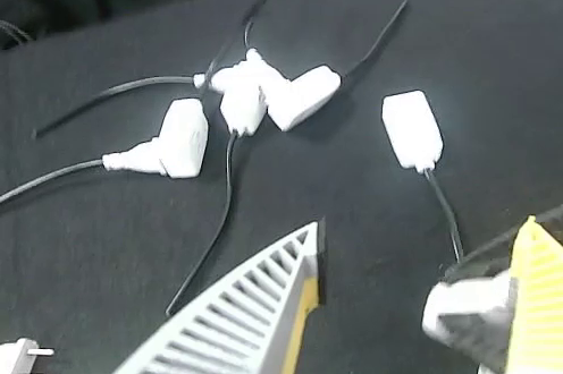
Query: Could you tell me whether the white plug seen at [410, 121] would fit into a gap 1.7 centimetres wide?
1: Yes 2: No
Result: 2
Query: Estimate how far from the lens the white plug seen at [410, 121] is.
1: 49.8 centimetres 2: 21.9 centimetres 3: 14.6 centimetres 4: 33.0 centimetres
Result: 4
